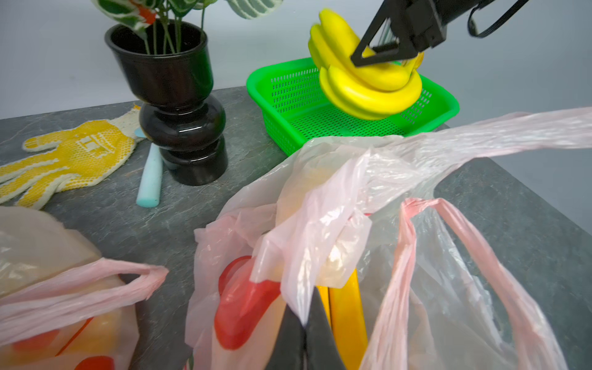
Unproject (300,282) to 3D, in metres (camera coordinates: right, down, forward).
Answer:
(0.001, 0.034, 0.076)

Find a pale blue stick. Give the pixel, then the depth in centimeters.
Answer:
(149,179), 29.2 centimeters

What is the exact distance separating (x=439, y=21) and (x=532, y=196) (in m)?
0.445

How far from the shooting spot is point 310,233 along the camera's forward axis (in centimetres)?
8.4

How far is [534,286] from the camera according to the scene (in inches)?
12.12

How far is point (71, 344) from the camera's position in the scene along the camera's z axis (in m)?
0.162

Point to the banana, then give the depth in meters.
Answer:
[336,34], 0.274 meters

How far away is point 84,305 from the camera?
0.423 feet

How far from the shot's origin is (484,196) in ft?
1.337

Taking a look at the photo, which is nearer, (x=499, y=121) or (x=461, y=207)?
(x=499, y=121)

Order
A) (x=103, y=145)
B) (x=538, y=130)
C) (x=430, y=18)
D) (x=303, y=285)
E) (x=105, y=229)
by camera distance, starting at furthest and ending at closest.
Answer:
(x=103, y=145), (x=105, y=229), (x=430, y=18), (x=538, y=130), (x=303, y=285)

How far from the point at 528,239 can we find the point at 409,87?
332mm

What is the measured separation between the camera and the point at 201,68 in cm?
22.0

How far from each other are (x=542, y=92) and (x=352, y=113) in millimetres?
462

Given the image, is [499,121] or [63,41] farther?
[63,41]

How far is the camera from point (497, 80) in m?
0.487

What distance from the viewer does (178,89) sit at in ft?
0.704

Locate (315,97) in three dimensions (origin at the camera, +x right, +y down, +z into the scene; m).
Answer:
(0.039, -0.183, 0.480)

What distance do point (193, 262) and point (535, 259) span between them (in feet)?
1.705
